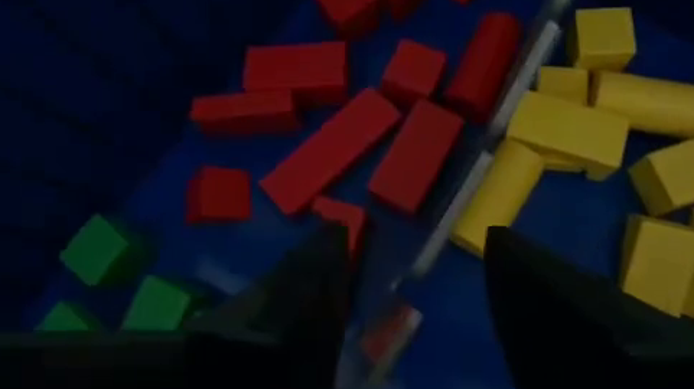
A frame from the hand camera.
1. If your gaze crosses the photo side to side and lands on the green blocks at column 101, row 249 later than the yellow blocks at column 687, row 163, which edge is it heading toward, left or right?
left
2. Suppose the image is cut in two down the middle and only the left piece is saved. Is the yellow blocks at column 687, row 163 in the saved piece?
no
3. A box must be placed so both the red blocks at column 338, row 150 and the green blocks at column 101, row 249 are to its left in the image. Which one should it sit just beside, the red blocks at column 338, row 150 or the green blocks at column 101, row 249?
the red blocks
